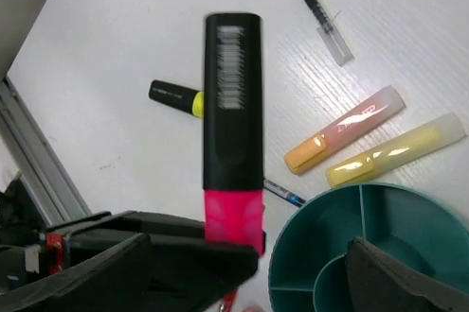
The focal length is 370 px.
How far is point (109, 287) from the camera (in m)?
0.110
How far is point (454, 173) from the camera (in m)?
0.307
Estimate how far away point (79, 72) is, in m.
0.510
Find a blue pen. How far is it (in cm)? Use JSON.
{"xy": [274, 188], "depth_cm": 37.3}
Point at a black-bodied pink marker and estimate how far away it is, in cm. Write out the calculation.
Position in the image: (233, 156)
Edges: (232, 13), (233, 242)
Size in pixels = √((233 - 232)² + (242 - 13)²) = 229 px
Actual size ≈ 9.6 cm
Depth = focal length · actual size / size in pixels = 370 · 9.6 / 229 = 15.5 cm
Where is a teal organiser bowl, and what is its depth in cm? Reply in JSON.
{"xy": [400, 219], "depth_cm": 30.3}
